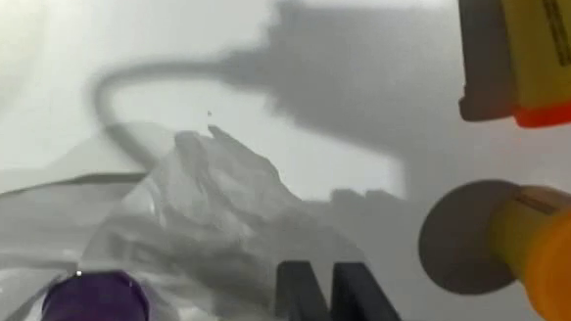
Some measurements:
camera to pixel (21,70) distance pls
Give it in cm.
Around 27.5 cm.
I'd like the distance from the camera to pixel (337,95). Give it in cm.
Roughly 29.5 cm.
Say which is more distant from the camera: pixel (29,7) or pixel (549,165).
Pixel (549,165) is the farther one.
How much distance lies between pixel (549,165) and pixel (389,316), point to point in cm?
About 19.7 cm apart.
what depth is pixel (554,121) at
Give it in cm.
Depth: 26.9 cm.
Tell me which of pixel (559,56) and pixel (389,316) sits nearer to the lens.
Pixel (389,316) is nearer.
